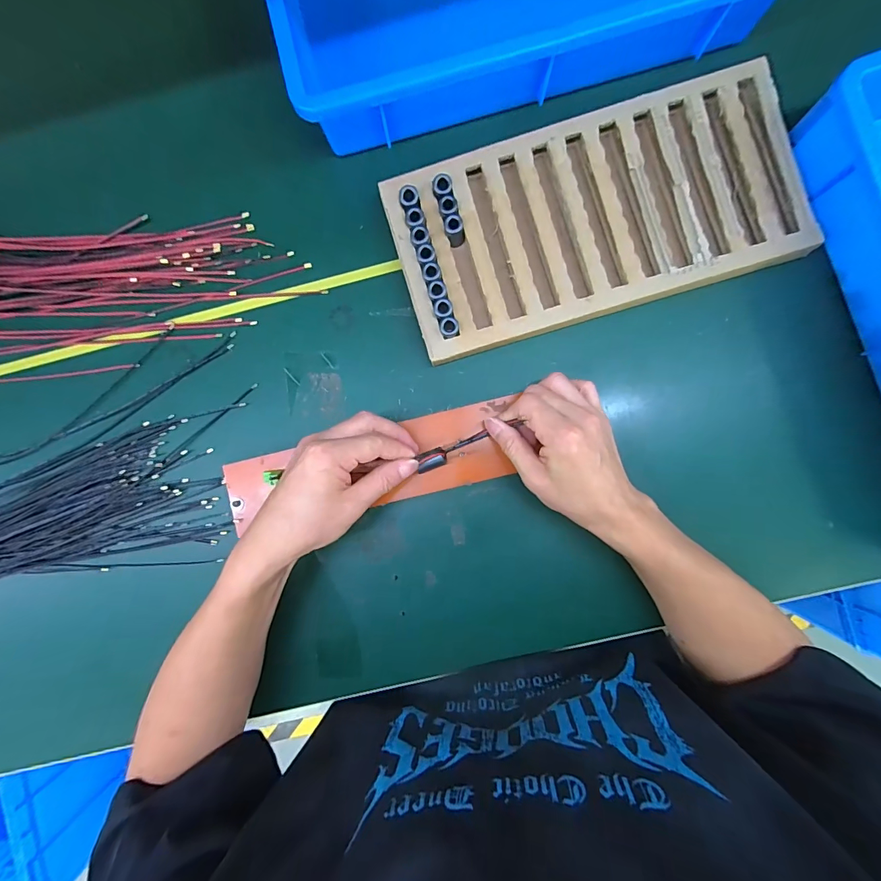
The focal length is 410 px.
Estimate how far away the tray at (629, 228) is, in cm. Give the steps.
Endpoints: (402, 273), (792, 152)
Real span ≈ 38.1 cm
Span in pixels = sqrt((792 - 402)^2 + (273 - 152)^2) = 408 px
Distance = focal length * real span / span in pixels = 410 * 38.1 / 408 = 38.3 cm
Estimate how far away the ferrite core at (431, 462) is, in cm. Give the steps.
Endpoints: (417, 465), (447, 454)
Real span ≈ 2.8 cm
Span in pixels = sqrt((447 - 417)^2 + (465 - 454)^2) = 32 px
Distance = focal length * real span / span in pixels = 410 * 2.8 / 32 = 35.9 cm
